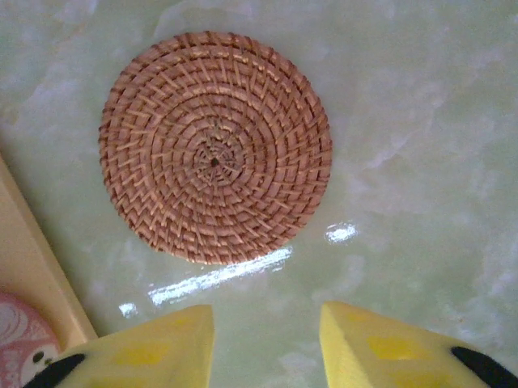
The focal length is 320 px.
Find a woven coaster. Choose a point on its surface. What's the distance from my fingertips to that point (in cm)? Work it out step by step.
Where the fingertips would meet: at (267, 317), depth ≈ 9.3 cm
Woven coaster: at (214, 141), depth ≈ 14.4 cm
Forward = object depth - fingertip depth = 14.4 - 9.3 = 5.1 cm
Right of the fingertips ≈ -2.3 cm
Down from the fingertips ≈ -6.1 cm
Distance = sqrt(forward^2 + right^2 + down^2) = sqrt(5.1^2 + (-2.3)^2 + (-6.1)^2) = 8.3 cm
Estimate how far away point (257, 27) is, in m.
0.136
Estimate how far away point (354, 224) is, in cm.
16.1
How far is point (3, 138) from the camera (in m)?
0.144
